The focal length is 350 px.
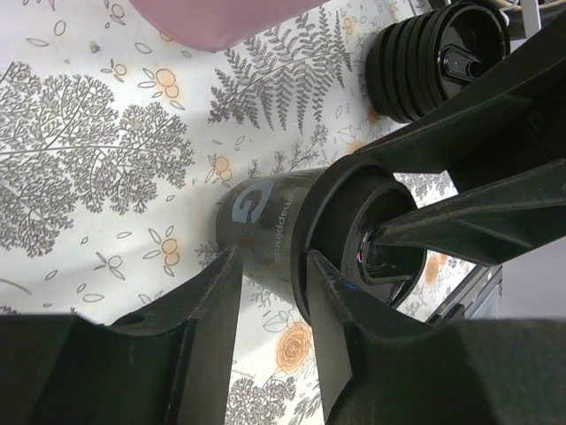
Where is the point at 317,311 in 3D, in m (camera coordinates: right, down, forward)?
(0.013, 0.029, 0.105)

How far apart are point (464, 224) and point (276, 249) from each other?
3.38 inches

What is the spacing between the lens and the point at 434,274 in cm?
46.9

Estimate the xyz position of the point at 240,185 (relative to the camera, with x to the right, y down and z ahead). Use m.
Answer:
(-0.023, -0.019, 0.223)

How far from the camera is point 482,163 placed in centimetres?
19.4

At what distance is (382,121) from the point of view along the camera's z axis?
345 mm

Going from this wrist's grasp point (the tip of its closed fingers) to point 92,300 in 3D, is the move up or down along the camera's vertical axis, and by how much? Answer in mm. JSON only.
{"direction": "down", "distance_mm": 26}

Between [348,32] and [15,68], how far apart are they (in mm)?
248

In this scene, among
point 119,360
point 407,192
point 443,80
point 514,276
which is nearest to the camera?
point 119,360

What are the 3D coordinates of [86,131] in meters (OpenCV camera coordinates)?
(-0.094, -0.042, 0.170)

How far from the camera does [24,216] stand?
156mm

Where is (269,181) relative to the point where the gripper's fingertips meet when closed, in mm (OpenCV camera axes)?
(-2, -36, 39)

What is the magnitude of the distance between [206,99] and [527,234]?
0.188m

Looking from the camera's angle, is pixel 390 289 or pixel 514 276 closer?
pixel 390 289

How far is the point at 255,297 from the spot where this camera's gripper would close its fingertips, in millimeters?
114

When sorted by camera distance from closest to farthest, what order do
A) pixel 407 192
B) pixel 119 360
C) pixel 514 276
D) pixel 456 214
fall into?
pixel 119 360, pixel 456 214, pixel 407 192, pixel 514 276

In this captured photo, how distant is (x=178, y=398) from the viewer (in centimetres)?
6.1

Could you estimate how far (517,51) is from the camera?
0.158 meters

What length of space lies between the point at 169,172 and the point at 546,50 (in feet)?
0.633

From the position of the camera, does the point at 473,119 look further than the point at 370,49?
No

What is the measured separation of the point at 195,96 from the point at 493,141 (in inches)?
6.72

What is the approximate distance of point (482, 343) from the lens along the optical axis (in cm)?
3.2

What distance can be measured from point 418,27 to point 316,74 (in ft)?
0.291

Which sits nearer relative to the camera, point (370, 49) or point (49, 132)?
point (49, 132)

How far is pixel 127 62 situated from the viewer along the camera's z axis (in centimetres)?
18.0

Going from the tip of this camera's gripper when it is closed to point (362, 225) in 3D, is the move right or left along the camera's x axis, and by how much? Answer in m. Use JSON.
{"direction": "right", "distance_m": 0.038}

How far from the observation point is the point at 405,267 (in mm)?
178
